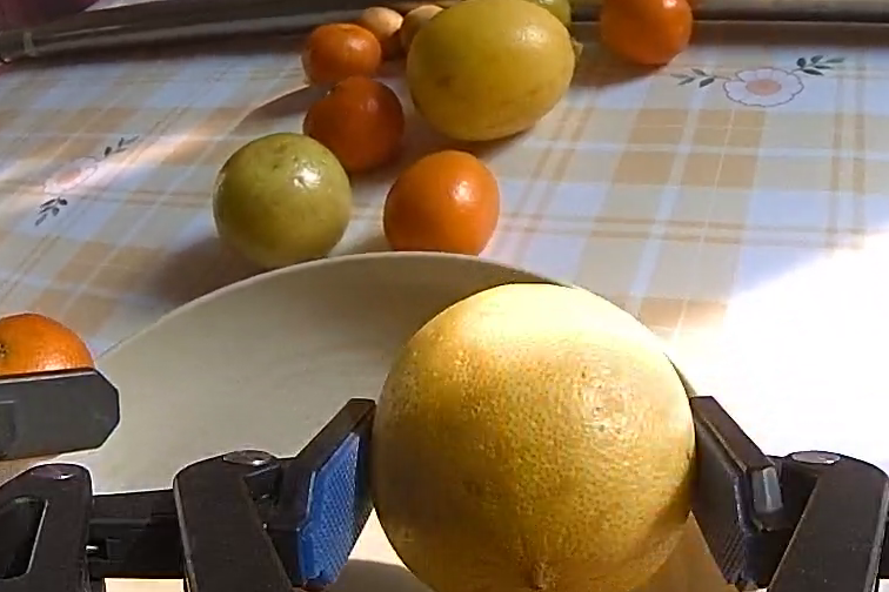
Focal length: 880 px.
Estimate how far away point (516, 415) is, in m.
0.110
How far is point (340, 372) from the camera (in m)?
0.242
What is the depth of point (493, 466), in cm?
10.8
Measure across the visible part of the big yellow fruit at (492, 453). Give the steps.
Real size ≈ 4.4 cm
Opposite edges: (372, 453), (694, 453)
Size in pixels = 694 - 372 = 322 px
